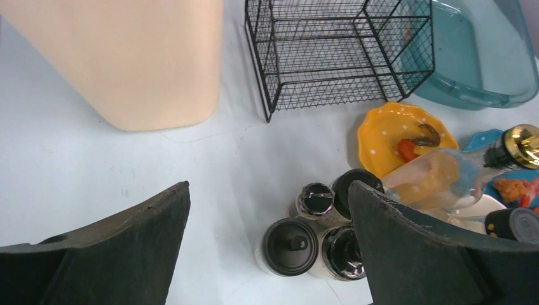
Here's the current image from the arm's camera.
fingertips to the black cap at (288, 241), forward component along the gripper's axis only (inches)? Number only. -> 1.4
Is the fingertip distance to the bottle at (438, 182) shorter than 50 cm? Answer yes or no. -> Yes.
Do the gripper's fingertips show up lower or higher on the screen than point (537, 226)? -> Higher.
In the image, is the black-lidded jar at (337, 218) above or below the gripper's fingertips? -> Below.
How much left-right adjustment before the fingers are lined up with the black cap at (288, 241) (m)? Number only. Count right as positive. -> 0.020
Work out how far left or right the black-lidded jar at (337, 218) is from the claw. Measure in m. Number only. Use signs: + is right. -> 0.084
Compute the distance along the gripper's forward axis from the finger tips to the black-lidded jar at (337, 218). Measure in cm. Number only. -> 7.5
